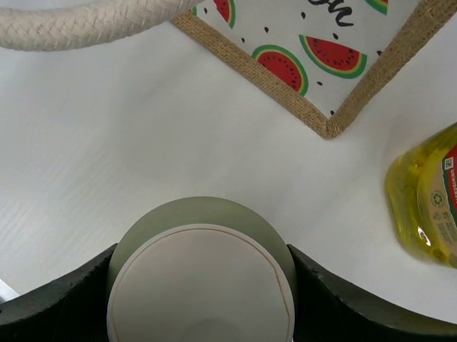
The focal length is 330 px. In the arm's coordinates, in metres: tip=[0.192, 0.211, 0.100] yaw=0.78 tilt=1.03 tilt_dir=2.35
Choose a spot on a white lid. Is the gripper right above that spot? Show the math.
White lid: at (201, 312)
Spot straight below the gripper: (203, 250)
Gap right in the picture ~ 0.001 m
Gap up in the picture ~ -0.018 m
Picture right, in the arm's axes = (cos(yaw), sin(yaw)) = (cos(0.78), sin(0.78)) = (0.711, 0.703)
Picture up, in the arm's axes = (-sin(yaw), cos(yaw)) = (-0.703, 0.711)
Move = gap right * picture right + gap up * picture up = 0.001 * (0.711, 0.703) + (-0.018) * (-0.703, 0.711) = (0.013, -0.012) m
Target = tip + move = (0.192, 0.211) + (0.013, -0.012) = (0.205, 0.199) m
Distance to move = sqrt(0.013**2 + (-0.012)**2) = 0.018 m
Lined up (within 0.02 m)? 0.018 < 0.02, so yes
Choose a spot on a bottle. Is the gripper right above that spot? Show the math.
Bottle: at (434, 181)
Spot straight below the gripper: (203, 250)
Gap right in the picture ~ 0.133 m
Gap up in the picture ~ 0.040 m
Picture right, in the arm's axes = (cos(yaw), sin(yaw)) = (cos(0.78), sin(0.78)) = (0.711, 0.703)
Picture up, in the arm's axes = (-sin(yaw), cos(yaw)) = (-0.703, 0.711)
Move = gap right * picture right + gap up * picture up = 0.133 * (0.711, 0.703) + 0.040 * (-0.703, 0.711) = (0.066, 0.122) m
Target = tip + move = (0.192, 0.211) + (0.066, 0.122) = (0.258, 0.333) m
Distance to move = sqrt(0.066**2 + 0.122**2) = 0.139 m
Lined up (within 0.02 m)? 0.139 >= 0.02, so no
